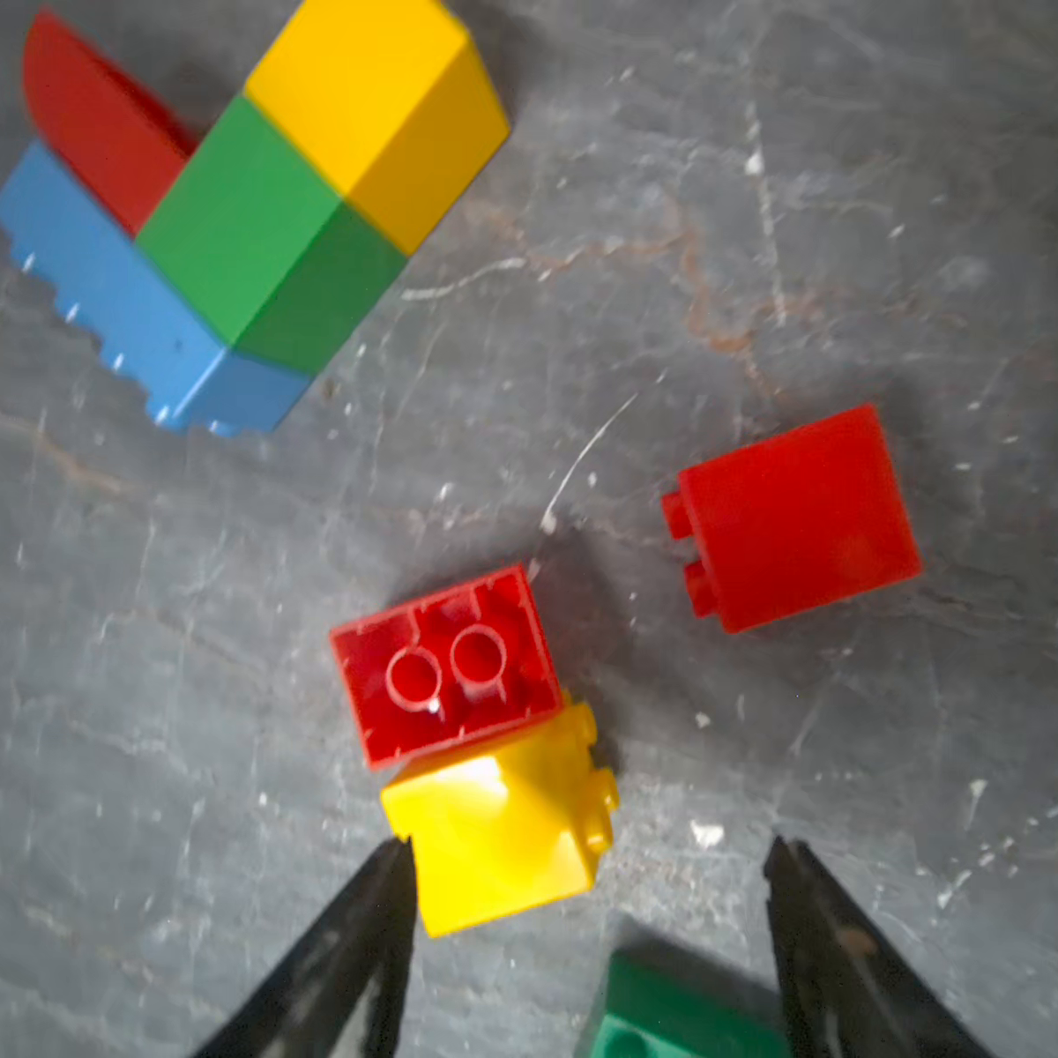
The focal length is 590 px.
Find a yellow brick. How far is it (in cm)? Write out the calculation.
Pixel: (504, 806)
Opposite edges: (482, 744), (537, 905)
Apparent size = √((537 − 482)² + (905 − 744)²) = 170 px
Actual size ≈ 3.4 cm
Depth = focal length × actual size ÷ apparent size = 590 × 3.4 ÷ 170 = 11.8 cm
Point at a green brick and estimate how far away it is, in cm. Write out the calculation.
Pixel: (264, 248)
Opposite edges: (198, 313), (327, 185)
Apparent size = √((327 − 198)² + (313 − 185)²) = 182 px
Actual size ≈ 3.8 cm
Depth = focal length × actual size ÷ apparent size = 590 × 3.8 ÷ 182 = 12.3 cm
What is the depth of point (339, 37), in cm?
11.8
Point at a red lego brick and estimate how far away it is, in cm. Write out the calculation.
Pixel: (793, 512)
Opposite edges: (698, 551), (897, 488)
Apparent size = √((897 − 698)² + (551 − 488)²) = 209 px
Actual size ≈ 3.9 cm
Depth = focal length × actual size ÷ apparent size = 590 × 3.9 ÷ 209 = 11.0 cm
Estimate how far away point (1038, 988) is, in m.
0.14
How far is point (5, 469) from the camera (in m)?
0.17
